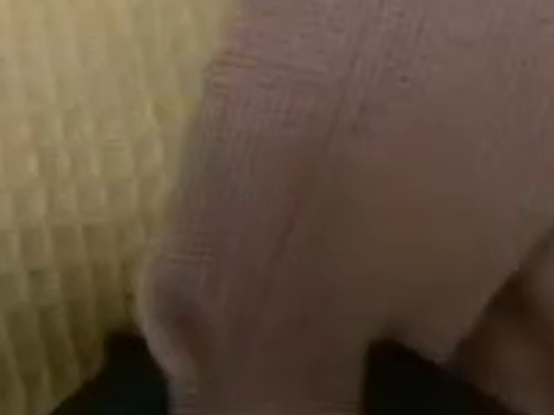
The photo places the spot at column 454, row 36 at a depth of 105 millimeters.
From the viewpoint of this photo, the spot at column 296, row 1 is 103 millimeters away.
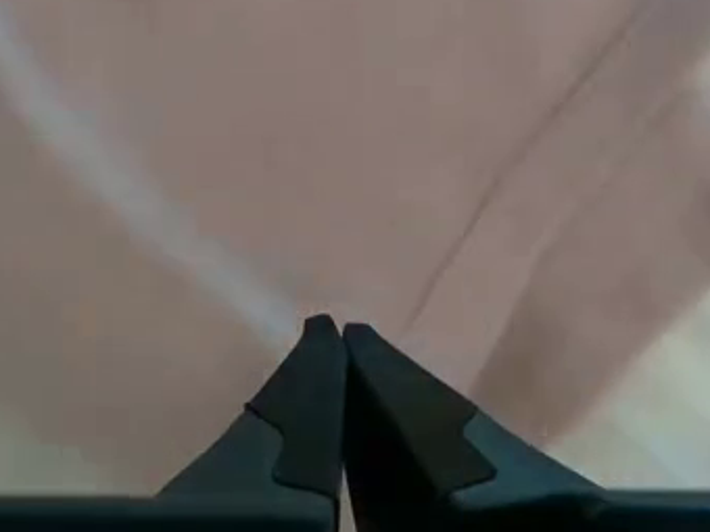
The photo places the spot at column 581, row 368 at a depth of 154 millimeters.
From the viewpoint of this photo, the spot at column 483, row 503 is 58 millimeters away.
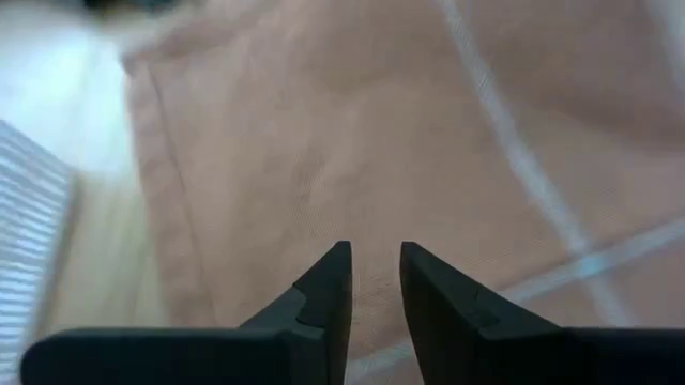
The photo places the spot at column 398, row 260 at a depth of 128 millimeters.
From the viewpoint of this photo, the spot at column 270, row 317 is 61 millimeters away.
